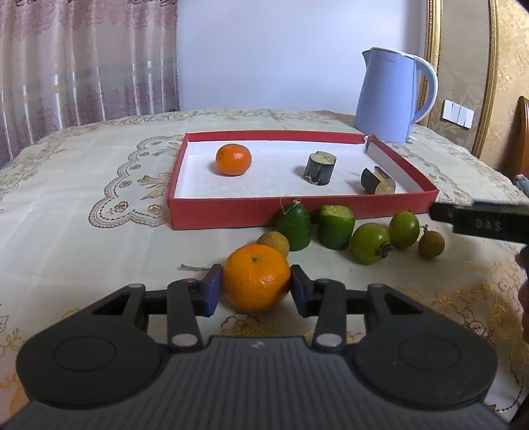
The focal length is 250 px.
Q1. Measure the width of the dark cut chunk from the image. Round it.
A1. approx. 0.03 m

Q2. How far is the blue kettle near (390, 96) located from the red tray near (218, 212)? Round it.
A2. approx. 0.52 m

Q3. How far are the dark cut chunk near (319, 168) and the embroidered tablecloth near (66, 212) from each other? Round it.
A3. approx. 0.32 m

